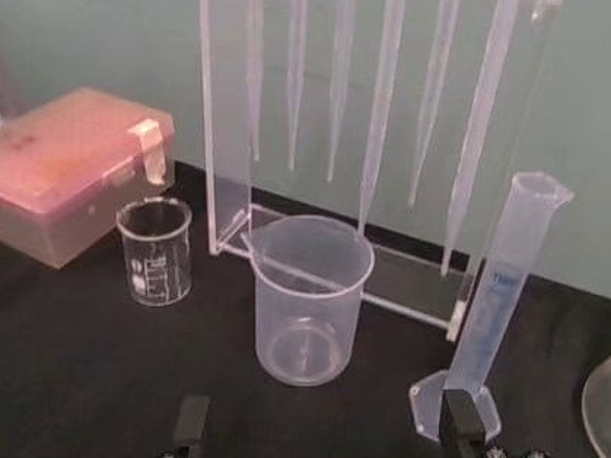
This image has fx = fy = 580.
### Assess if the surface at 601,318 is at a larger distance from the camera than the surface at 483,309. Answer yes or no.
yes

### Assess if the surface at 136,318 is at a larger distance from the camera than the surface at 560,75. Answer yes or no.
no

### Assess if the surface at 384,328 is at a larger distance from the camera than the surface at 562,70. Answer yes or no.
no

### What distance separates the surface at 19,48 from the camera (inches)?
32.1

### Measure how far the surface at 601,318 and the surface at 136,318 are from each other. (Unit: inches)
10.2

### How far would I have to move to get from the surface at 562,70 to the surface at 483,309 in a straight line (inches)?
14.6

